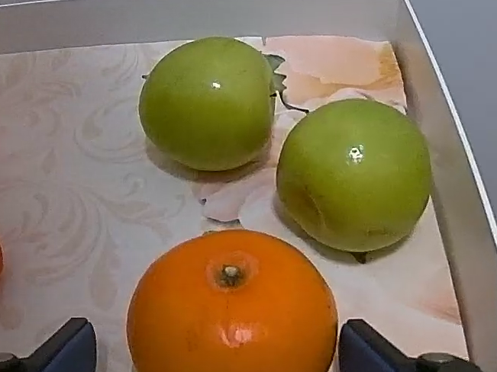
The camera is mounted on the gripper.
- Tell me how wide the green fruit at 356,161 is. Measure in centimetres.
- 5.2 cm
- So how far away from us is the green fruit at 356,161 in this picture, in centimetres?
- 17.2 cm
